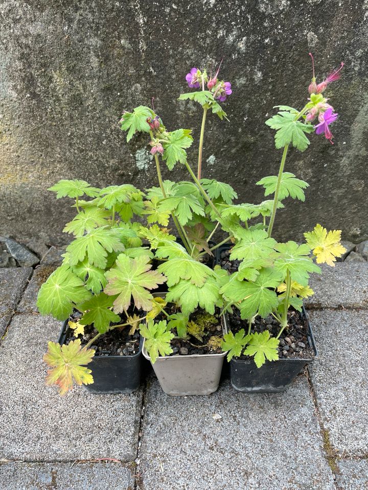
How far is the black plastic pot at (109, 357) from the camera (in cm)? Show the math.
Edges: (58, 341), (141, 341)
Actual size ≈ 9.6 cm
Apparent size = 141 − 58 = 83 px
Focal length ≈ 380 px
Depth = focal length × actual size / apparent size = 380 × 9.6 / 83 = 44.0 cm
